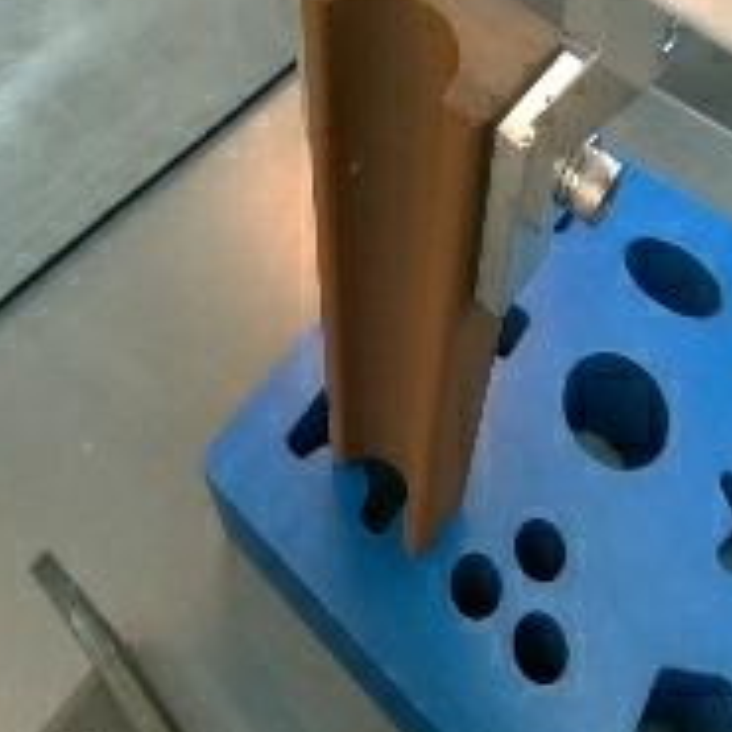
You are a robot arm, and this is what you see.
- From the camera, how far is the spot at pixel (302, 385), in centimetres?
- 26.2 cm
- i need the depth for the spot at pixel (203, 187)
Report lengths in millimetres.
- 389 mm
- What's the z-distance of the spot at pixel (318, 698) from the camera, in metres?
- 0.257 m
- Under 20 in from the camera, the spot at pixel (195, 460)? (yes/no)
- yes
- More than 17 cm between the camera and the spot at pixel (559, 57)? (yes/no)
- no
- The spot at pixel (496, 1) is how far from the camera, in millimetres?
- 114 mm
